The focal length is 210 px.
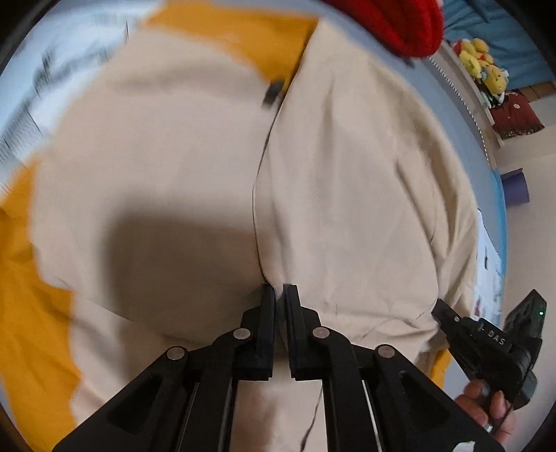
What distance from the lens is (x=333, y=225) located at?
147 mm

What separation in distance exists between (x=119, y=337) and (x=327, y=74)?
252 millimetres

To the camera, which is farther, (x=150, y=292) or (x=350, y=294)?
(x=350, y=294)

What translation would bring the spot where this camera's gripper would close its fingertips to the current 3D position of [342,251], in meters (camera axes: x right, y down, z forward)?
(0.048, -0.023, 0.019)

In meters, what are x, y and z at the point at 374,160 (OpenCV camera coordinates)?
(0.082, -0.063, 0.157)

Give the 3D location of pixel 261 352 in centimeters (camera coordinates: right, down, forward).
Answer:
(-0.5, 4.3, 7.0)

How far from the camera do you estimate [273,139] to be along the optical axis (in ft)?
0.435

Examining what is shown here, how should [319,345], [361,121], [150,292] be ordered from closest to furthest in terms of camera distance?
[319,345], [150,292], [361,121]

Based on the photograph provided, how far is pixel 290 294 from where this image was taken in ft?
0.358

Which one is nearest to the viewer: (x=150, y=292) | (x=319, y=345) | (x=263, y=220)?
(x=319, y=345)

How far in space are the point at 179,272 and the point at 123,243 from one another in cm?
3.6

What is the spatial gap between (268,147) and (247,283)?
8.6cm

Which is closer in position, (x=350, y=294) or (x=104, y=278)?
(x=104, y=278)

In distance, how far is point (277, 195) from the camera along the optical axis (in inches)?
5.09

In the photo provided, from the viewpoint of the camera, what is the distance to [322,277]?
0.140 metres

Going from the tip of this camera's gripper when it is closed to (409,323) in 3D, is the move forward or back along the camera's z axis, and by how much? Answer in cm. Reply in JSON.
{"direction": "forward", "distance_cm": 4.2}

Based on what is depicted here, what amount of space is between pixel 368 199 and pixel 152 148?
0.511ft

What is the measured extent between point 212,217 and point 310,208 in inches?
2.49

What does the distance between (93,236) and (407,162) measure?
0.880 ft

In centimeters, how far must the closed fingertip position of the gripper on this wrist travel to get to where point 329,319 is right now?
4.6

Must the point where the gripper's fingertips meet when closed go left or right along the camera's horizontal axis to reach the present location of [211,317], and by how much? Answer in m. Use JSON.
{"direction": "left", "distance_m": 0.037}

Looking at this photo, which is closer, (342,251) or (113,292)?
(113,292)

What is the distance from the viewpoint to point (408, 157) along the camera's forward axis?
186 mm

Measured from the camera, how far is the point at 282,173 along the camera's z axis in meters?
0.132

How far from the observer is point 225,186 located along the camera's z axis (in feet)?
0.399

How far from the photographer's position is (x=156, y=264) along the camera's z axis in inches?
4.02

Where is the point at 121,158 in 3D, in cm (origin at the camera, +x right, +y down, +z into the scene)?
(-8.7, -4.4, 9.2)
